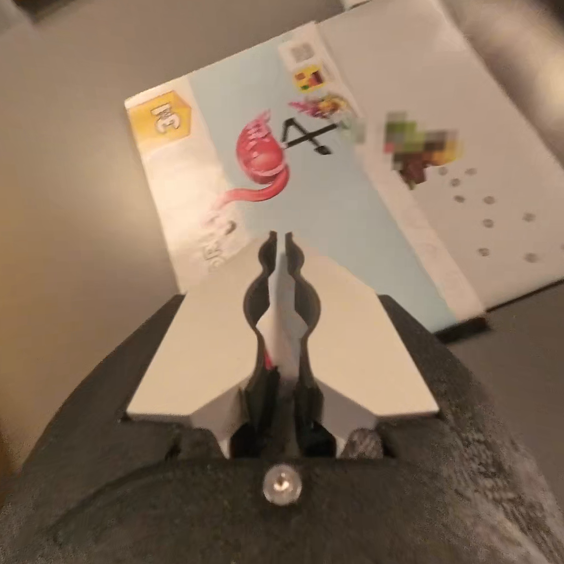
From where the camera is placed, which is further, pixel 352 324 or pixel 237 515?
pixel 352 324

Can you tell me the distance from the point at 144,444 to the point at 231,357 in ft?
0.080

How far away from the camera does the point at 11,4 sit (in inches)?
9.14

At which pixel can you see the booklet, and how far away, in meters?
[317,218], 0.165 meters

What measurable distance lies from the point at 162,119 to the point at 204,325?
0.530ft

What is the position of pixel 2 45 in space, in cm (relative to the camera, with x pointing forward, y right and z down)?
(22.2, -20.0, -17.0)

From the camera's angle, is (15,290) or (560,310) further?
(15,290)

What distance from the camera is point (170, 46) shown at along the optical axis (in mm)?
206

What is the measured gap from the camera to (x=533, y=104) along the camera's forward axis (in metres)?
0.168

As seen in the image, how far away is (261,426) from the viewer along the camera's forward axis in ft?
0.471

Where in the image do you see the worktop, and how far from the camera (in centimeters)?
(31,177), 19.1 centimeters

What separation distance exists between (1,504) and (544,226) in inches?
11.11

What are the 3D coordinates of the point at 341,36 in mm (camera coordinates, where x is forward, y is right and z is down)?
(192, 37, -155)

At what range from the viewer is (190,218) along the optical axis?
6.80 inches

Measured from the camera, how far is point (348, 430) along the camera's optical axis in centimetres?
7.1

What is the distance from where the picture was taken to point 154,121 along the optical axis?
191 millimetres

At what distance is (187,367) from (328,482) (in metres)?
0.039

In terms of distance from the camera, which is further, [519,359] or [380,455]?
[519,359]

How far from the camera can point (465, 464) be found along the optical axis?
0.058 meters
